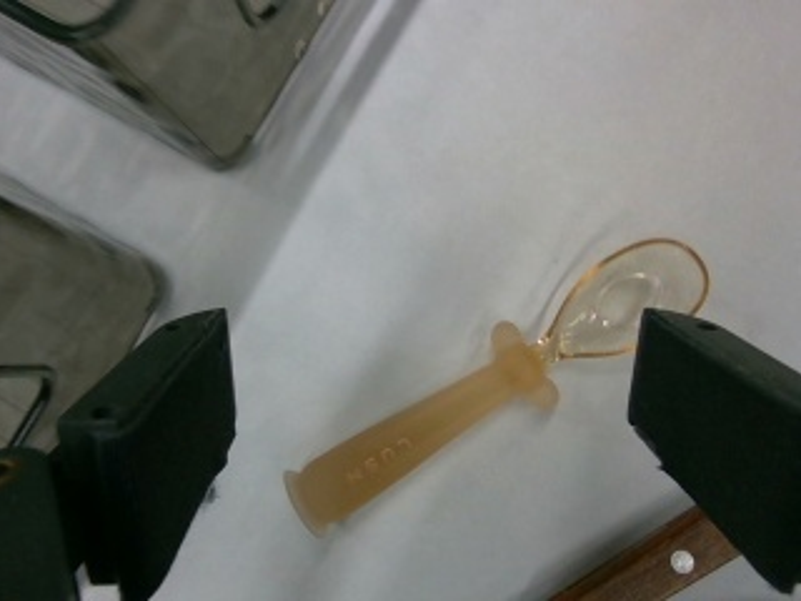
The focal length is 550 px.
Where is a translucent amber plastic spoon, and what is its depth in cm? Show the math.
Location: (654, 274)
Opposite edges: (302, 514), (695, 252)
Size in the image = √((695 - 302)² + (514 - 252)²) = 472 px
Real size ≈ 13.7 cm
Depth = focal length · real size / size in the image = 550 · 13.7 / 472 = 16.0 cm
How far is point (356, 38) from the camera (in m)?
0.175
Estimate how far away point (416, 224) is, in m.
0.168
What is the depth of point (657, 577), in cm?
14.4
